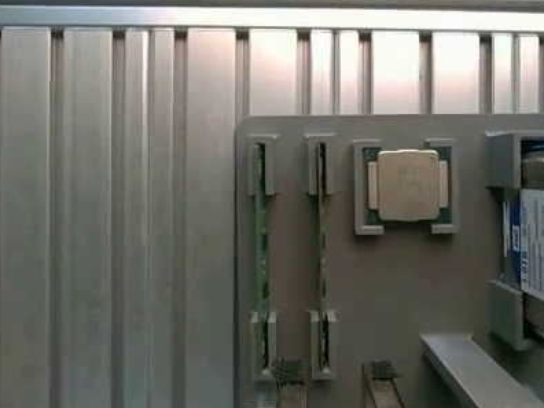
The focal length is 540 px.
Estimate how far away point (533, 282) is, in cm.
30.0
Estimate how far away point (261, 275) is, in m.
0.32
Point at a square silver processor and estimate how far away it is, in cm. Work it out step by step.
Position in the image: (408, 175)
Opposite edges: (402, 150), (408, 219)
Apparent size = sqrt((408 - 402)**2 + (219 - 150)**2) = 69 px
Physical size ~ 4.3 cm
Depth = focal length * physical size / apparent size = 540 * 4.3 / 69 = 33.7 cm
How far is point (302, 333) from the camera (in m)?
0.34
